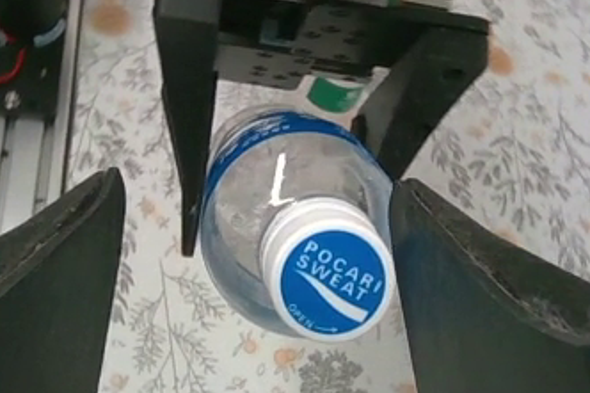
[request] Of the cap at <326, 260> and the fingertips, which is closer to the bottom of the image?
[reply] the cap at <326, 260>
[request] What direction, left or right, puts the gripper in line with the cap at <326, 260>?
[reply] right
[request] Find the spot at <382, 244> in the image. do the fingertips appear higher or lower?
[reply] higher
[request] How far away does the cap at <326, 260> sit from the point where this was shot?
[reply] about 16.0 cm
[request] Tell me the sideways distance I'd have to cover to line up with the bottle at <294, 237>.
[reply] right 0.8 cm
